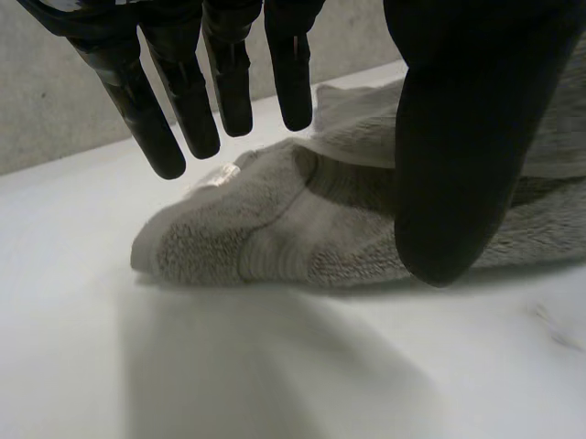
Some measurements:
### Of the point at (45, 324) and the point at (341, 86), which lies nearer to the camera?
The point at (45, 324).

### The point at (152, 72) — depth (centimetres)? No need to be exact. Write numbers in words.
Sixty-three centimetres.

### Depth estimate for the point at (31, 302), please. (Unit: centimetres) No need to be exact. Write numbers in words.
Thirty centimetres.

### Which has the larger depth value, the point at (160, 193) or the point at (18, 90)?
The point at (18, 90).

